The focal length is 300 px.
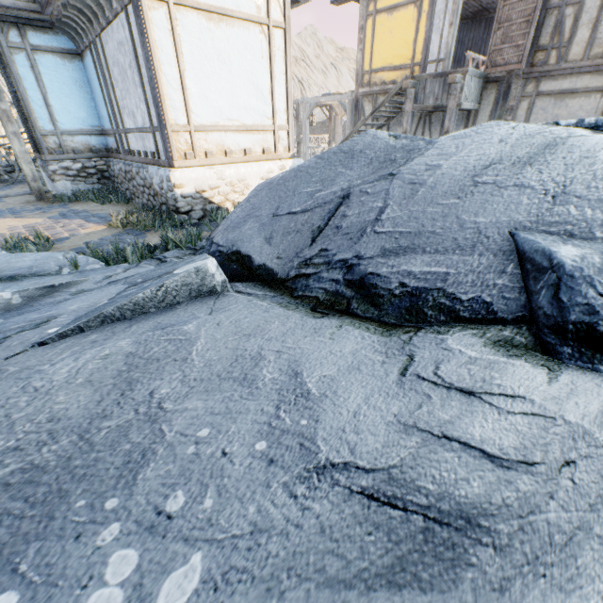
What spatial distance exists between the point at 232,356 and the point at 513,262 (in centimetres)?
221

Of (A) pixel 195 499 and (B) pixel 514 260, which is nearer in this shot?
(A) pixel 195 499

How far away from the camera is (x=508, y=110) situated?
962 centimetres

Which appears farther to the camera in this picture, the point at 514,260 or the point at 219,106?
the point at 219,106

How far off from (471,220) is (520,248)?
46 centimetres

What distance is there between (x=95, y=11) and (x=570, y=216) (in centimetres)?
875

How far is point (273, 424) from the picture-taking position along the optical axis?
1.69 m

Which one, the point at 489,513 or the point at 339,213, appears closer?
the point at 489,513

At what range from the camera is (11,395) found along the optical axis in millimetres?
1710

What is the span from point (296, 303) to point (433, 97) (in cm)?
1000

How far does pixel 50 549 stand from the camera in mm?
1240

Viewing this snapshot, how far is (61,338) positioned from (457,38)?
19689 mm

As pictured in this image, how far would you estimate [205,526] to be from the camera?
4.32 ft

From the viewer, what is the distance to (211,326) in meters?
2.28

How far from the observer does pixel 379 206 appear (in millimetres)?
2877

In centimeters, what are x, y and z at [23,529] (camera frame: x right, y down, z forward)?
(-119, 98, 129)

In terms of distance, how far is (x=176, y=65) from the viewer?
205 inches

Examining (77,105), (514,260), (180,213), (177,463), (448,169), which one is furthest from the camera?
(77,105)

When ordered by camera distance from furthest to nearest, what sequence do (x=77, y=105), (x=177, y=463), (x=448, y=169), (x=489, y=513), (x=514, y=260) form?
(x=77, y=105) > (x=448, y=169) > (x=514, y=260) > (x=177, y=463) > (x=489, y=513)

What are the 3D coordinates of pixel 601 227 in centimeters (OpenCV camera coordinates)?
(220, -54, 221)

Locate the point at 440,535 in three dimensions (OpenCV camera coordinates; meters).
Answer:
(0.58, 0.98, 1.27)

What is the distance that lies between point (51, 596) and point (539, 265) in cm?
308

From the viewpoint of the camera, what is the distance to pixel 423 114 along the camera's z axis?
37.0ft
